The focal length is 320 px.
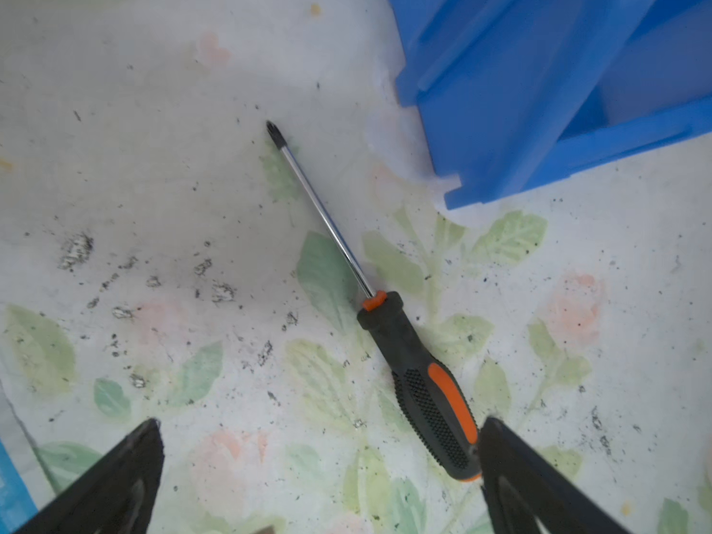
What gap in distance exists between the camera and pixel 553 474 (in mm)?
78

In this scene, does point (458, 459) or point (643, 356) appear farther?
point (643, 356)

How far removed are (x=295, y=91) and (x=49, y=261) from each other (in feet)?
0.46

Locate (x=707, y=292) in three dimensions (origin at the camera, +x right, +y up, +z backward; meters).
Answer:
(0.242, -0.016, -0.250)

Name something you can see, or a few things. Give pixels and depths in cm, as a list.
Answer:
- table (123,178): 14.3 cm
- bin (521,103): 11.5 cm
- screwdriver (417,377): 15.9 cm

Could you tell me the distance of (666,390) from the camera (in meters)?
0.24

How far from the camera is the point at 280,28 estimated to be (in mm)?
164

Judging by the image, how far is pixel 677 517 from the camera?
24.3cm

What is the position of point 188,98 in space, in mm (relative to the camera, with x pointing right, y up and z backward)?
(-84, 79, -151)

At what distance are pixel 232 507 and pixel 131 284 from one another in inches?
4.47

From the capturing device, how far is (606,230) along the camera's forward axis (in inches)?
8.84

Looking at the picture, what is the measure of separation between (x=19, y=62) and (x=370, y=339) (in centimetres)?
20.9

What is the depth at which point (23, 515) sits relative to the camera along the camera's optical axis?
13.1cm

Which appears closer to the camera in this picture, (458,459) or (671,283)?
(458,459)

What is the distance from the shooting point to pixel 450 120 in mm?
157

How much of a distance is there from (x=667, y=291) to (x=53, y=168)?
0.37m

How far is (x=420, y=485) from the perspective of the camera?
0.614 feet
